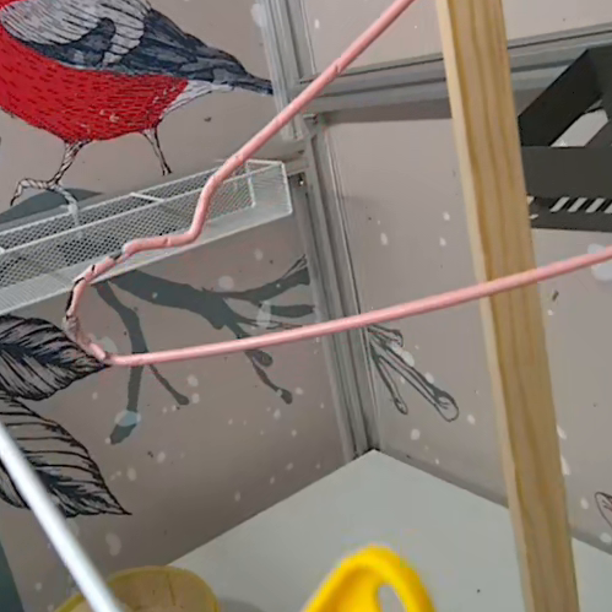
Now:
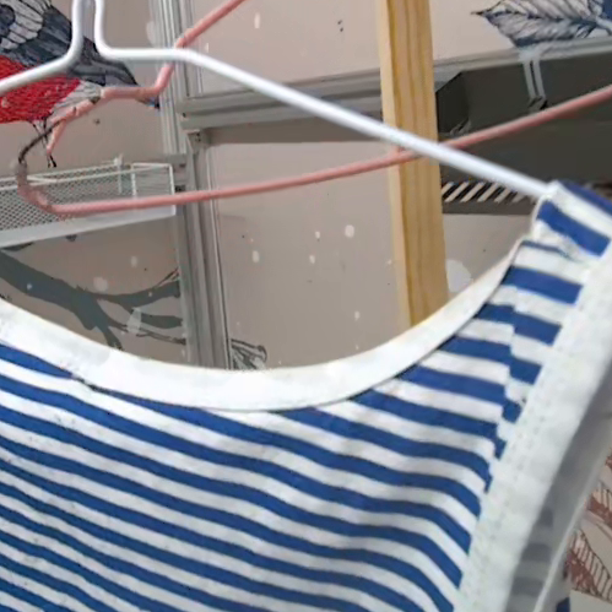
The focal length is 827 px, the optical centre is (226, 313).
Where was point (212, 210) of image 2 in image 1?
[335, 192]
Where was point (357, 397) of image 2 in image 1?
moved
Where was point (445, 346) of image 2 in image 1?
moved
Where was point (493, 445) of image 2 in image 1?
moved
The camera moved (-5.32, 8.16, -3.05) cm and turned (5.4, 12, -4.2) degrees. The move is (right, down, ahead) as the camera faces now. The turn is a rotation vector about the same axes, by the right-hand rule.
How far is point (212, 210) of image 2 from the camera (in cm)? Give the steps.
In image 1: (335, 192)
Lens distortion: small, but non-square pixels can throw off triangulation
Depth by eye ~ 102.9 cm
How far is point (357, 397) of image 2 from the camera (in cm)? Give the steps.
In image 1: it moved, so can't triangulate
Depth by eye ~ 22.4 cm
